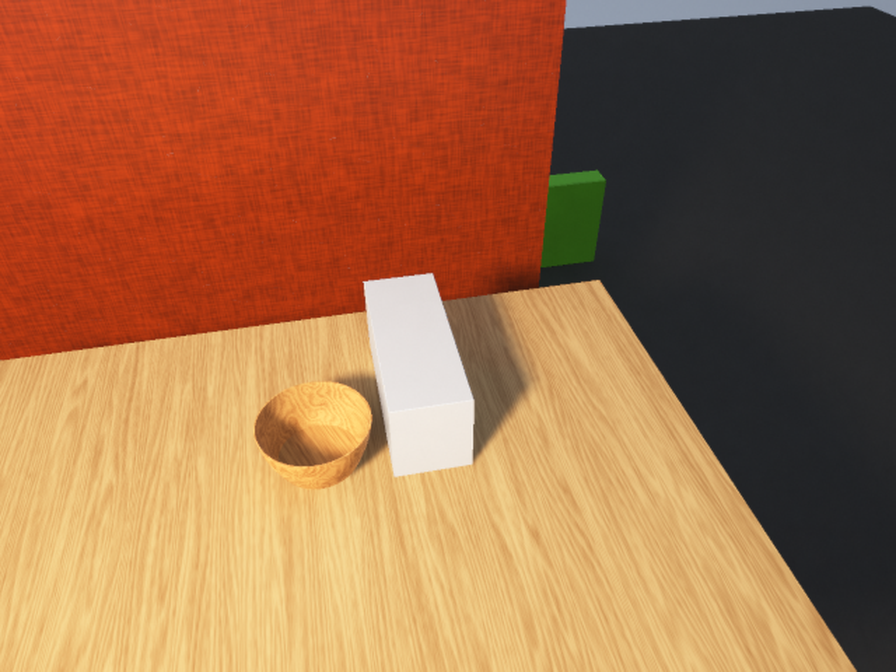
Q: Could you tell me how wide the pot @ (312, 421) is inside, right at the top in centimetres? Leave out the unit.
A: 13.6
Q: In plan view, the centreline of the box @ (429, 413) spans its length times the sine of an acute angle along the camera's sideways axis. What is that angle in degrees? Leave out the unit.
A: 11
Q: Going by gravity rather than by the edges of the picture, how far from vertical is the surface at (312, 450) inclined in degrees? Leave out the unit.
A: 90
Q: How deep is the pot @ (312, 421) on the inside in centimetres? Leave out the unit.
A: 6.0
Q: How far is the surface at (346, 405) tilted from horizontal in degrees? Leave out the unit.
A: 74
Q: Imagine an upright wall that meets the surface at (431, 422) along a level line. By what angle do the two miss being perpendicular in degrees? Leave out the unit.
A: 90
